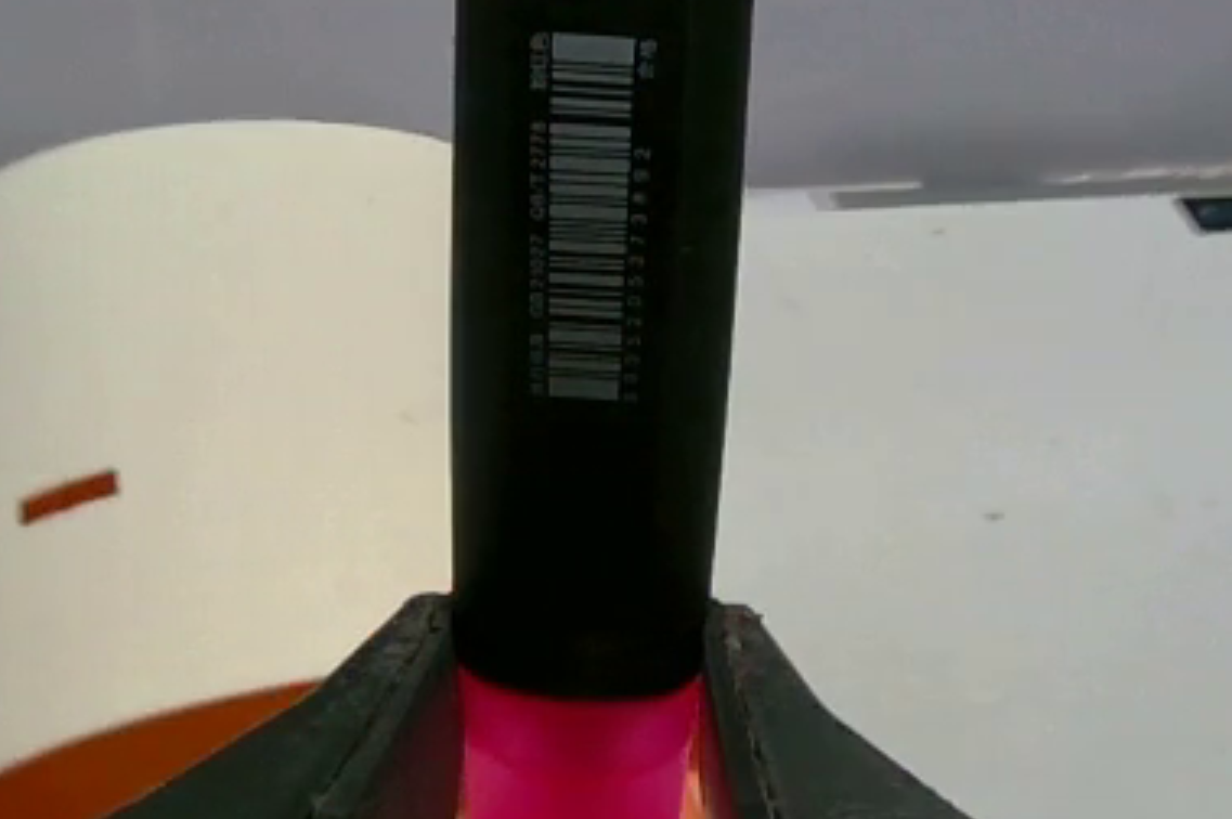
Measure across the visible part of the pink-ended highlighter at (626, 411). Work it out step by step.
True size: about 2.5 cm
Opposite edges: (453, 405), (722, 415)
Size in pixels = sqrt((722 - 453)^2 + (415 - 405)^2) = 269 px
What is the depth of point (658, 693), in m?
0.132
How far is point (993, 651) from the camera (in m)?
0.619
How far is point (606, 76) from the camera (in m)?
0.102
